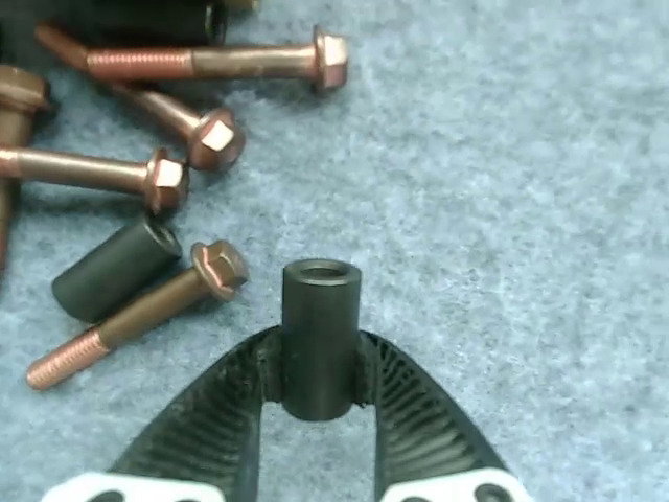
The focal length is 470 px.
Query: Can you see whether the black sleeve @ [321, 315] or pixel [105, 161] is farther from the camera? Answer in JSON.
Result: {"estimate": "pixel [105, 161]"}
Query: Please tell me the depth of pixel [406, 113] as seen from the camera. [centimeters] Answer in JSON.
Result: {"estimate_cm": 15.2}
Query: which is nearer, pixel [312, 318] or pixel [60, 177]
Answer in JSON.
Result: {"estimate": "pixel [312, 318]"}
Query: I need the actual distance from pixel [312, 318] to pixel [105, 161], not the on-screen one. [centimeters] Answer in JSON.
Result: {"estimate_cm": 8.1}
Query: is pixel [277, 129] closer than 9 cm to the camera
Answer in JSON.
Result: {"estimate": false}
